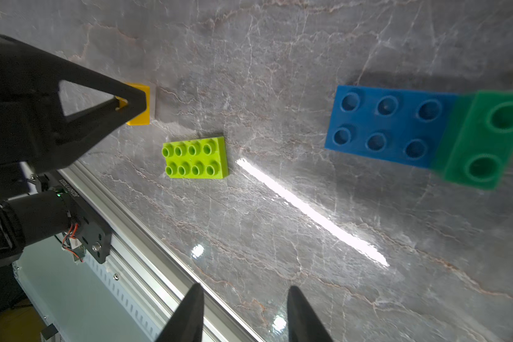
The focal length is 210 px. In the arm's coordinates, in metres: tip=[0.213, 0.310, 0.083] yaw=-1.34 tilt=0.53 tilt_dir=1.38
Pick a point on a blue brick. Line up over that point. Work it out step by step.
Blue brick: pixel (390, 128)
Where the gripper would land: (292, 226)
Gap right in the image: about 0.050 m
Gap up in the image: about 0.069 m
Image right, in the arm's axes = (cos(yaw), sin(yaw)) = (cos(-1.34), sin(-1.34)) = (0.229, -0.973)
Image up, in the arm's axes = (-sin(yaw), cos(yaw)) = (0.973, 0.229)
Move = gap right * image right + gap up * image up = 0.050 * (0.229, -0.973) + 0.069 * (0.973, 0.229) = (0.079, -0.033) m
Goal = tip + move = (0.213, 0.310) + (0.079, -0.033) = (0.292, 0.277) m
Length of the move = sqrt(0.079^2 + (-0.033)^2) = 0.086 m
Lined up to begin with (within 0.02 m)? 0.086 >= 0.02, so no
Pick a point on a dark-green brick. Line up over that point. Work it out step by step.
Dark-green brick: pixel (486, 141)
Where the gripper would land: (292, 226)
Gap right in the image: about 0.077 m
Gap up in the image: about 0.066 m
Image right, in the arm's axes = (cos(yaw), sin(yaw)) = (cos(-1.34), sin(-1.34)) = (0.229, -0.973)
Image up, in the arm's axes = (-sin(yaw), cos(yaw)) = (0.973, 0.229)
Move = gap right * image right + gap up * image up = 0.077 * (0.229, -0.973) + 0.066 * (0.973, 0.229) = (0.082, -0.060) m
Goal = tip + move = (0.213, 0.310) + (0.082, -0.060) = (0.295, 0.250) m
Length of the move = sqrt(0.082^2 + (-0.060)^2) = 0.102 m
Lined up to begin with (within 0.02 m)? 0.102 >= 0.02, so no
